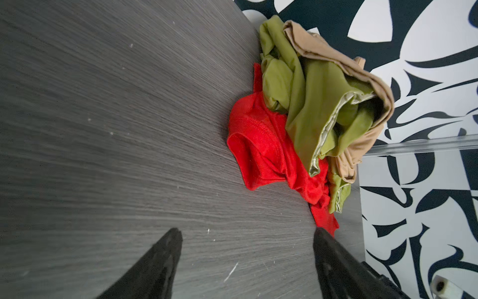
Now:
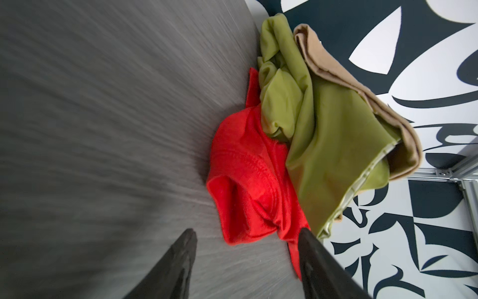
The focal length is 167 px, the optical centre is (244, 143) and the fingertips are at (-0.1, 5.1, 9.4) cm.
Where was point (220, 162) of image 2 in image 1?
[233, 126]
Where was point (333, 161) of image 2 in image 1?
[317, 117]
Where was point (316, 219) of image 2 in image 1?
[306, 159]
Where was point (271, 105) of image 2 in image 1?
[268, 85]
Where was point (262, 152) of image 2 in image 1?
[264, 119]
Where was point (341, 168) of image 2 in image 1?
[320, 119]
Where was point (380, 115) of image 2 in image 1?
[354, 76]
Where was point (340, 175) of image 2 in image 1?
[318, 124]
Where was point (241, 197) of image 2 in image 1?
[253, 152]
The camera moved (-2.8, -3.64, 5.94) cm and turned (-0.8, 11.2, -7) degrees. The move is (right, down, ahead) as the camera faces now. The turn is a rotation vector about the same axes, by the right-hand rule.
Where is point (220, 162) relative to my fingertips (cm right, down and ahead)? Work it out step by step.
Same point in image 1: (233, 126)
Lens distortion: small, but non-square pixels can throw off triangulation
Depth by eye ≈ 12.2 cm
Right of the camera = (x - centre x) × depth / focal length = (220 - 244) × 12.2 / 167 = -1.8 cm
Down from the camera = (y - centre y) × depth / focal length = (162 - 143) × 12.2 / 167 = 1.4 cm
From the fingertips = (right, down, depth) - fingertips = (-1.8, 1.4, 12.2) - (-0.1, 5.1, 9.4) = (-1.7, -3.7, 2.8) cm
Between the fingers? no
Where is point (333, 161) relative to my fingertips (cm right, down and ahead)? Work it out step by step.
Same point in image 1: (317, 117)
Lens distortion: small
Without the rotation = (317, 117) rotated by (0.8, -11.2, 7) degrees = (283, 123)
Parallax in x = 283 - 333 = -50 px
Pixels from centre = 283 - 244 = 39 px
Depth = (focal length × move right - pixels from centre × move ahead) / parallax = (167 × (-2.8) - 39 × 5.94) / (-50) = (-467.6 - 231.66) / (-50) = -699.26 / (-50) = 14.0 cm
Right of the camera = (x - centre x) × depth / focal length = (333 - 244) × 14.0 / 167 = 7.5 cm
Down from the camera = (y - centre y) × depth / focal length = (161 - 143) × 14.0 / 167 = 1.5 cm
From the fingertips = (right, down, depth) - fingertips = (7.5, 1.5, 14.0) - (-0.1, 5.1, 9.4) = (7.6, -3.6, 4.6) cm
Between the fingers? no
